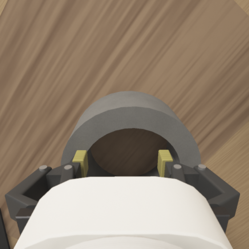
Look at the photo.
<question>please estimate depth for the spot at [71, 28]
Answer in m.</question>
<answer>0.162 m</answer>
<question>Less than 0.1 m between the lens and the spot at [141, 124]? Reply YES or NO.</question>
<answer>NO</answer>
